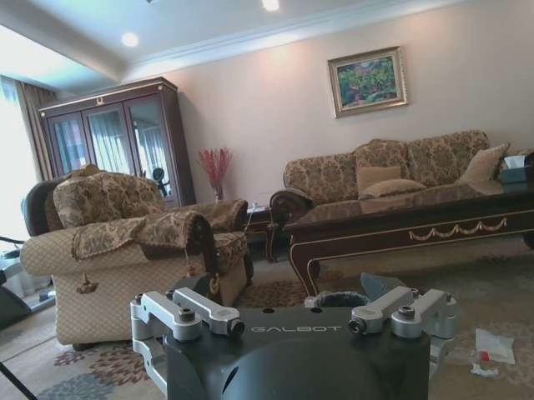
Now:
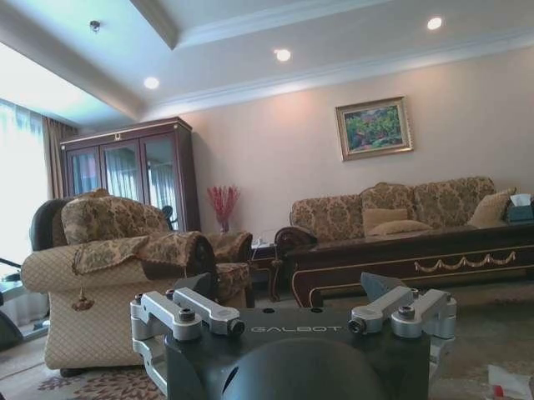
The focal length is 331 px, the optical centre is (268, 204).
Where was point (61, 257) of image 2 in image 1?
[59, 242]
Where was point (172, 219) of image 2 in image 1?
[164, 182]
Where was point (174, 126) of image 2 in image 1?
[159, 87]
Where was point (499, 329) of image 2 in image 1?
[486, 289]
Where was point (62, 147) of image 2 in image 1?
[42, 114]
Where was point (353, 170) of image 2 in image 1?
[346, 127]
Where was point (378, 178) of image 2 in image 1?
[372, 134]
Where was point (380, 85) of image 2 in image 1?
[374, 34]
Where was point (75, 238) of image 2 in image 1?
[71, 222]
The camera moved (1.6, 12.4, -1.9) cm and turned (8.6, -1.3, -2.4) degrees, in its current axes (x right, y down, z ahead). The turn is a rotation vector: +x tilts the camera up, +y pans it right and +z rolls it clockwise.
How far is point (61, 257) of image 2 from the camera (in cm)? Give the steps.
Same point in image 1: (59, 242)
Lens distortion: small
Without the rotation = (59, 242) rotated by (-8.6, 1.3, 2.4) degrees = (61, 284)
Shift in y = 284 - 257 = 27 px
Pixels from centre = 284 - 204 = 80 px
Depth = (focal length * move down - pixels from centre * move ahead) / shift = (331 * 12.4 - 80 * (-1.9)) / 27 = (4104.4 - (-152)) / 27 = 4256.4 / 27 = 157.6 cm
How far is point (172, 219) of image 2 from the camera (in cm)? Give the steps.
Same point in image 1: (164, 182)
Lens distortion: small
Without the rotation = (164, 182) rotated by (-8.6, 1.3, 2.4) degrees = (172, 228)
Shift in y = 228 - 219 = 9 px, too small to triangulate
Estimated depth ≈ 363.9 cm
